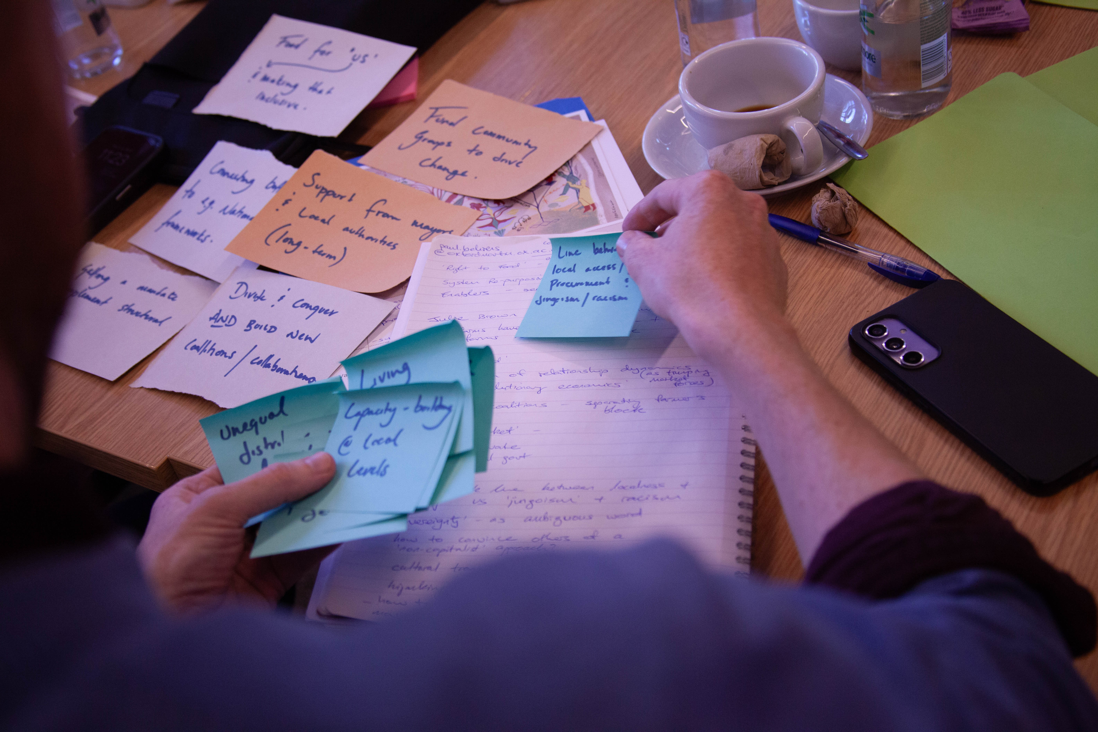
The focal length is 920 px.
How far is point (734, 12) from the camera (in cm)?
70.3
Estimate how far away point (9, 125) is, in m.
0.331
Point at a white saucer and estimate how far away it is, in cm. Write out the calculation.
Pixel: (692, 155)
Endpoints: (643, 148), (872, 122)
Span in pixels = √((872 − 643)² + (148 − 122)²) = 230 px
Actual span ≈ 15.5 cm
Depth = focal length × actual span / span in pixels = 920 × 15.5 / 230 = 62.0 cm
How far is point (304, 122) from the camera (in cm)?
72.8
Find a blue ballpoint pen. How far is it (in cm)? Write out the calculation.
Pixel: (858, 251)
Endpoints: (770, 218), (937, 280)
Span in pixels = √((937 − 770)² + (280 − 218)²) = 178 px
Actual span ≈ 10.2 cm
Depth = focal length × actual span / span in pixels = 920 × 10.2 / 178 = 52.7 cm
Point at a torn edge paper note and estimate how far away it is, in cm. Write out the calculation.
Pixel: (263, 338)
Endpoints: (131, 384), (390, 303)
Span in pixels = √((390 − 131)² + (384 − 303)²) = 271 px
Actual span ≈ 17.3 cm
Depth = focal length × actual span / span in pixels = 920 × 17.3 / 271 = 58.7 cm
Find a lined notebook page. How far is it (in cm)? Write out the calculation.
Pixel: (560, 441)
Endpoints: (326, 560), (728, 395)
Span in pixels = √((728 − 326)² + (560 − 395)²) = 435 px
Actual span ≈ 22.1 cm
Depth = focal length × actual span / span in pixels = 920 × 22.1 / 435 = 46.7 cm
